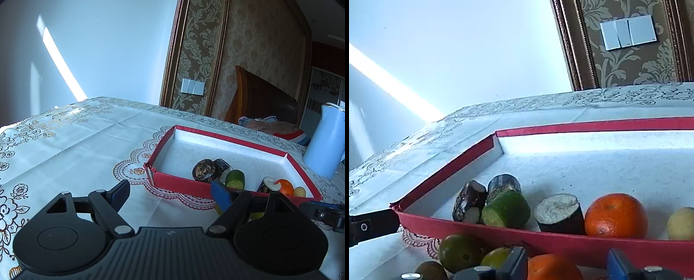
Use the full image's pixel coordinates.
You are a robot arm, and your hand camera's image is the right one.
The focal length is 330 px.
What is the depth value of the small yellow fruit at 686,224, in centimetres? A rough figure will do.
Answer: Depth: 18cm.
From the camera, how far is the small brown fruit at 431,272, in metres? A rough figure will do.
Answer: I'd say 0.22m.
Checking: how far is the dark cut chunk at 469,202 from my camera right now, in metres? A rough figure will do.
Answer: I'd say 0.29m.
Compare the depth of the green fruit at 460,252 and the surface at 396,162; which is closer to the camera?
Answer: The green fruit at 460,252 is nearer.
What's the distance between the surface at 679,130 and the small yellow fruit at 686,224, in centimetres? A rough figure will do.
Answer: About 16cm apart.
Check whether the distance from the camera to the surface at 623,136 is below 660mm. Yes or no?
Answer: yes
